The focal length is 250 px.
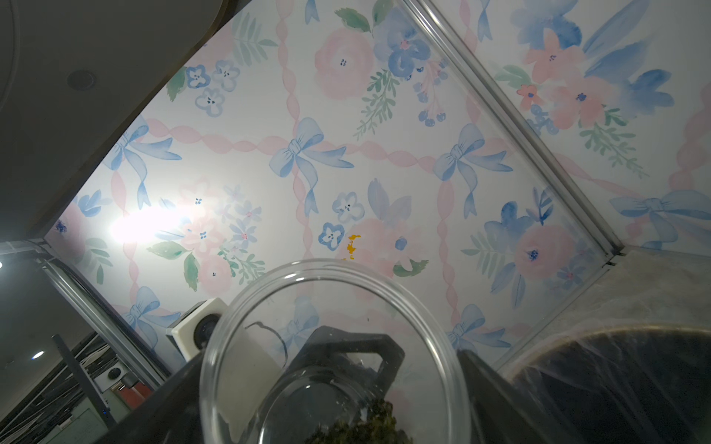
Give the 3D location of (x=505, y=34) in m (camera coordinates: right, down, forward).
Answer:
(0.313, -0.330, 0.468)

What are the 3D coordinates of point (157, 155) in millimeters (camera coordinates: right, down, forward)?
(-405, -139, 552)

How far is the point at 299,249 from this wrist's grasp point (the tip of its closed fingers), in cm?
49.4

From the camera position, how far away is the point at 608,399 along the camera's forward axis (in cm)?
22.0

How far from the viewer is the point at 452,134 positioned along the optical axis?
1.928 feet

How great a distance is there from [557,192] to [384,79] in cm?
47.8

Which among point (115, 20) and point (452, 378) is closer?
point (452, 378)

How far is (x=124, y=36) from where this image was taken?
4.538 ft

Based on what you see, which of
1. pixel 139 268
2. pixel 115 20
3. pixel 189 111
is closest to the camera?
pixel 189 111

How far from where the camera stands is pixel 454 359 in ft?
0.28

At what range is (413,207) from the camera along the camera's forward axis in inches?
23.31

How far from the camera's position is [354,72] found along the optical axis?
22.40 inches

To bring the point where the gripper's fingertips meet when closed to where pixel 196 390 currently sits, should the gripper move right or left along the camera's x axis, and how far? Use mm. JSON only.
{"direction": "left", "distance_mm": 47}

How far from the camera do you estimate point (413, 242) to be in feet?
1.96

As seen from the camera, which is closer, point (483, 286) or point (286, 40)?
point (286, 40)

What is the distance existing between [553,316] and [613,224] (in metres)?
0.23

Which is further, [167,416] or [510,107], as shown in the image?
[510,107]

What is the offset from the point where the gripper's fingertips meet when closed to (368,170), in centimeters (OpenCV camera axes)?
(6.5, -16.5, 48.4)

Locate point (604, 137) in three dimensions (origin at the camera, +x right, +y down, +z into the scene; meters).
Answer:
(0.479, -0.143, 0.450)

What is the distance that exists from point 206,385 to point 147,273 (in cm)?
65.6

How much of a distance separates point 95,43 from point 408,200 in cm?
180.8

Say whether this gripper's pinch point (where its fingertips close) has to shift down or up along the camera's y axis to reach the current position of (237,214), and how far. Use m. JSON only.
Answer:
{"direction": "up", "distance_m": 0.068}

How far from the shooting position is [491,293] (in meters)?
0.61

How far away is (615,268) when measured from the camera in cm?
53.1

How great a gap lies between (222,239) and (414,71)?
1.888ft

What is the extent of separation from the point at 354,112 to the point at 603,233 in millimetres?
635

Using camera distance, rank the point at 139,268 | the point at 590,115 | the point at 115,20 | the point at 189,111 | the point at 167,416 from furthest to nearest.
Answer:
the point at 115,20, the point at 139,268, the point at 189,111, the point at 590,115, the point at 167,416
